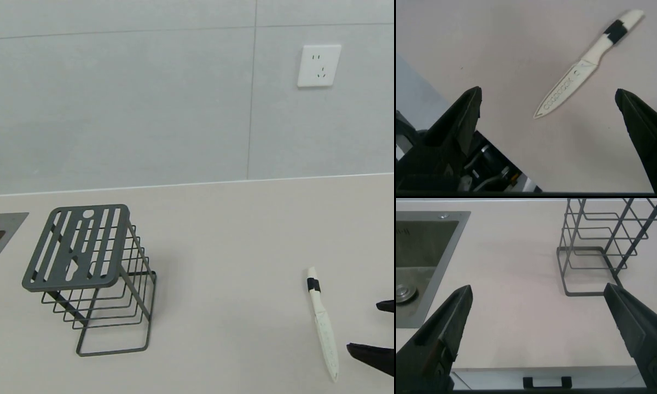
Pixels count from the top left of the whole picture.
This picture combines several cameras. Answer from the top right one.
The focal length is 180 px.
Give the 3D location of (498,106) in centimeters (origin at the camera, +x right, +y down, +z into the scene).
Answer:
(-4.1, 1.2, 26.4)

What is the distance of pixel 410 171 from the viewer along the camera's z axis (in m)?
0.06

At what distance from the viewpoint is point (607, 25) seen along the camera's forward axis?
0.24 metres

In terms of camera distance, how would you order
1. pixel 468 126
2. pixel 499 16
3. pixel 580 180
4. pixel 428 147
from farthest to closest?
pixel 499 16, pixel 580 180, pixel 468 126, pixel 428 147

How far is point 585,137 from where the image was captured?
22.8cm

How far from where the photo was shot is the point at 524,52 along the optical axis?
0.27m

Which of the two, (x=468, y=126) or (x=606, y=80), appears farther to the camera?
(x=606, y=80)

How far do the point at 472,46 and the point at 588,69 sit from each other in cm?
18.5

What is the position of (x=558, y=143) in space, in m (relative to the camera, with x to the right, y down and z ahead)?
(0.043, 0.060, 0.236)

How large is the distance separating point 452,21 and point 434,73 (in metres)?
0.10

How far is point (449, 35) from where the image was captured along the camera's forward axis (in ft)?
1.00

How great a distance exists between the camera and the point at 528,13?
274mm

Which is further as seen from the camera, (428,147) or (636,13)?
(636,13)

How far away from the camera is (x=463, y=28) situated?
0.30 metres

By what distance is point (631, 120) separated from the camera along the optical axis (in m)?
0.10

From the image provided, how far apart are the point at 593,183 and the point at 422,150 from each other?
21.1 centimetres

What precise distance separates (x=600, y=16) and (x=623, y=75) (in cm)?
9.1

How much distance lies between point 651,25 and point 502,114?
23.7 cm

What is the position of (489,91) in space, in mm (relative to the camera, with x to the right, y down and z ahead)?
(-56, -10, 271)

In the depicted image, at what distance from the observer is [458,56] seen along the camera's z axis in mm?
294

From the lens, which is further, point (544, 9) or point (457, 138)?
point (544, 9)

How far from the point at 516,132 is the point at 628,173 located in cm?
15.2

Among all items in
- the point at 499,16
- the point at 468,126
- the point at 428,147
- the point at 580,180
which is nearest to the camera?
the point at 428,147
